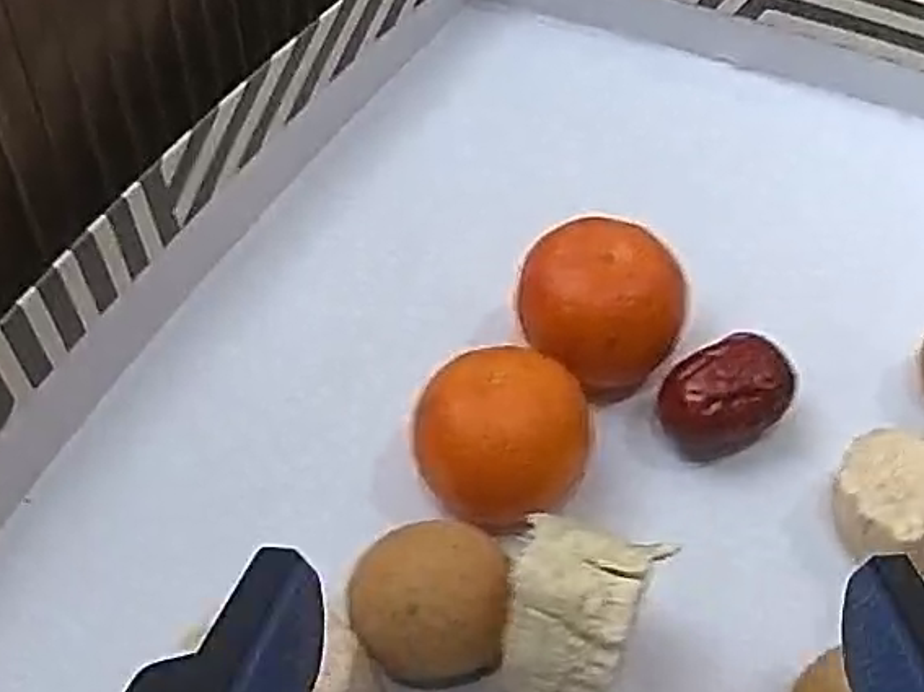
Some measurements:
If air were blown at the red date from the outside inward toward the photo's middle, which way would the red date be pushed, left or right?
left

From which side should air be blown at the red date to move it toward the photo's middle, left or right?
right

